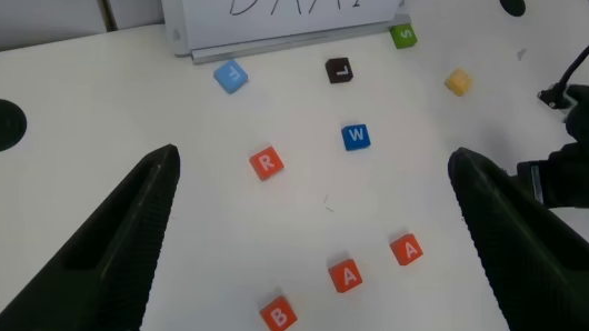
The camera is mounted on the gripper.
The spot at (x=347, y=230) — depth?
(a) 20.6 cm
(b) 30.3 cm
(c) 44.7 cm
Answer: (c)
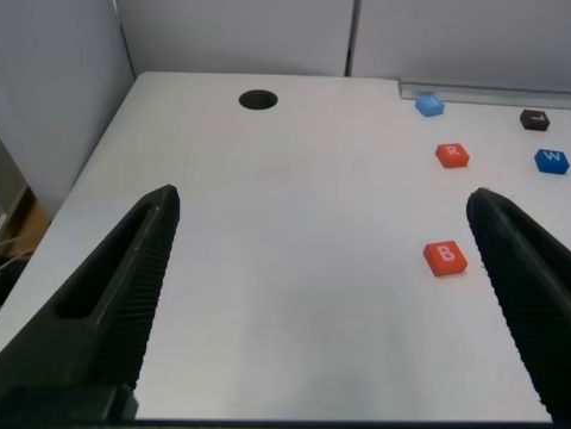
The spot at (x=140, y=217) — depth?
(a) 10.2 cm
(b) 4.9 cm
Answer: (a)
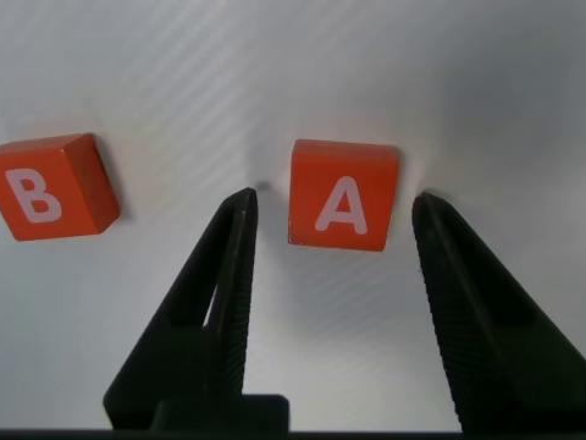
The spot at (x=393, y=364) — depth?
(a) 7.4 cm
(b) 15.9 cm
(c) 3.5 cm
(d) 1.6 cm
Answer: (b)
